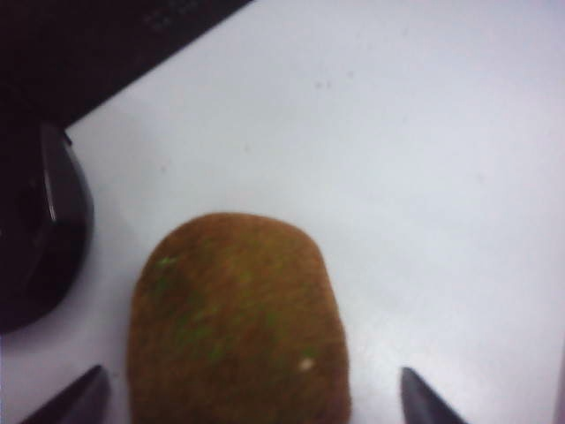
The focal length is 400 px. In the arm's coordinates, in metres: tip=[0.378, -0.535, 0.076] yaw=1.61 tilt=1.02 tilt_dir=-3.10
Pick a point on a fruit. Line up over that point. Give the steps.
Fruit: at (238, 319)
Where the gripper would land: (250, 373)
Offset right in the picture ≈ -0.002 m
Offset up in the picture ≈ 0.009 m
Picture right, in the arm's axes = (cos(yaw), sin(yaw)) = (cos(1.61), sin(1.61)) = (-0.039, 0.999)
Picture up, in the arm's axes = (-sin(yaw), cos(yaw)) = (-0.999, -0.039)
Move = offset right × picture right + offset up × picture up = -0.002 × (-0.039, 0.999) + 0.009 × (-0.999, -0.039) = (-0.009, -0.002) m
Target = tip + move = (0.378, -0.535) + (-0.009, -0.002) = (0.369, -0.537) m
Length of the move = √((-0.009)² + (-0.002)²) = 0.009 m
Lined up to begin with (within 0.02 m)? 0.009 < 0.02, so yes
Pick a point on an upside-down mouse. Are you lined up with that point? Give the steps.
Upside-down mouse: at (44, 239)
Where the gripper would land: (250, 373)
Offset right in the picture ≈ -0.056 m
Offset up in the picture ≈ 0.031 m
Picture right, in the arm's axes = (cos(yaw), sin(yaw)) = (cos(1.61), sin(1.61)) = (-0.039, 0.999)
Picture up, in the arm's axes = (-sin(yaw), cos(yaw)) = (-0.999, -0.039)
Move = offset right × picture right + offset up × picture up = -0.056 × (-0.039, 0.999) + 0.031 × (-0.999, -0.039) = (-0.029, -0.057) m
Target = tip + move = (0.378, -0.535) + (-0.029, -0.057) = (0.349, -0.592) m
Length of the move = √((-0.029)² + (-0.057)²) = 0.064 m
Lined up (within 0.02 m)? 0.064 ≥ 0.02, so no
